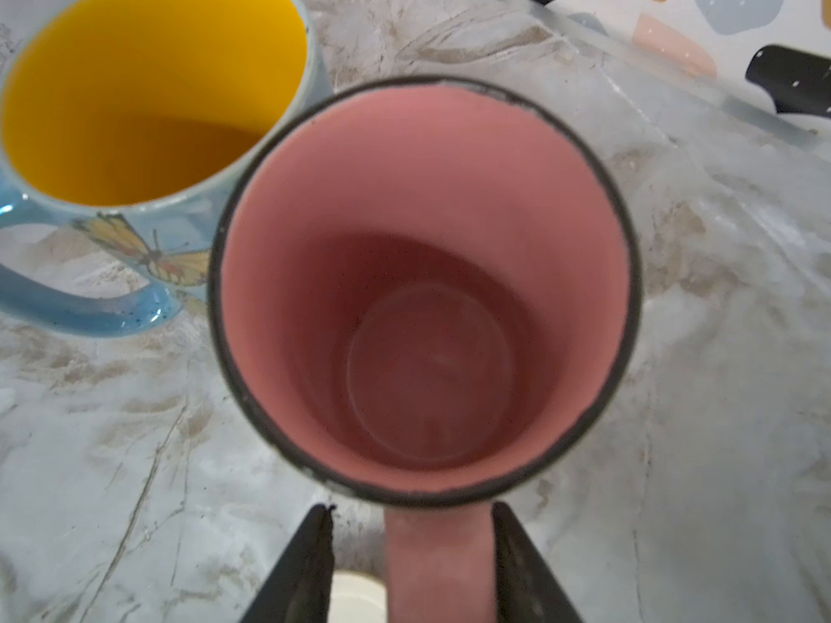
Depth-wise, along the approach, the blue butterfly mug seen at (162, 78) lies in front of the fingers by 99 millimetres.
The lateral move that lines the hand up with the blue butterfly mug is 82 millimetres left.
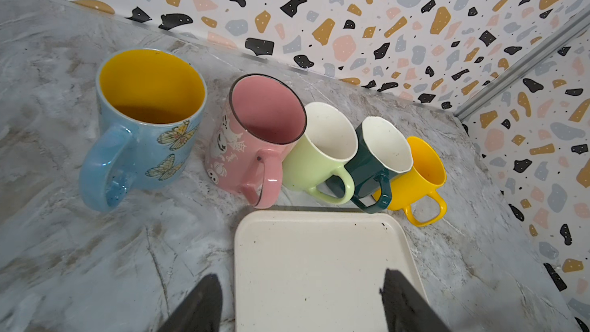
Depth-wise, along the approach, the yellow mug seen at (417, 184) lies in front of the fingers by 253 millimetres.
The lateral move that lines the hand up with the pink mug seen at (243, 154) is 58 millimetres left.
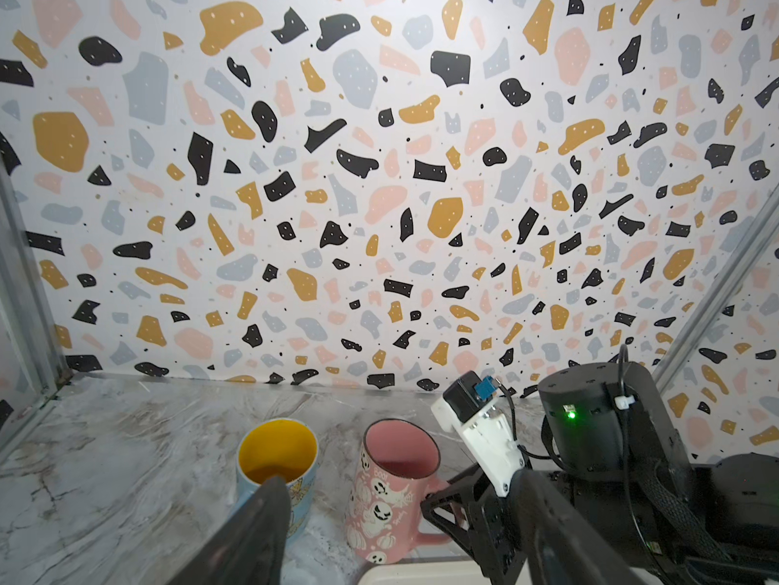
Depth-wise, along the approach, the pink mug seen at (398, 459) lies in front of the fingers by 217 millimetres.
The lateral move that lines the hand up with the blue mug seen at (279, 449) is 149 millimetres left.
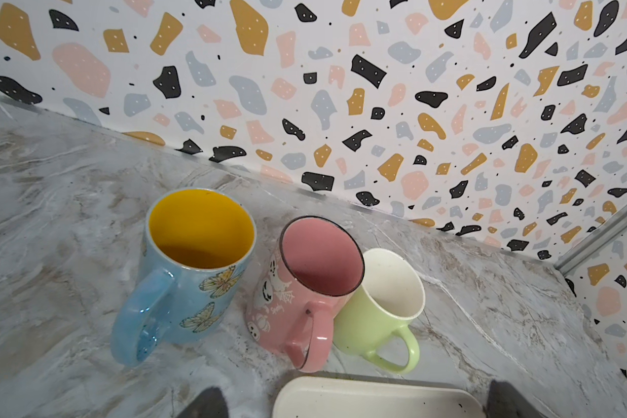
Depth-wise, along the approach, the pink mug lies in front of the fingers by 247 millimetres.
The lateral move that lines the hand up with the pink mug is 44 millimetres left.
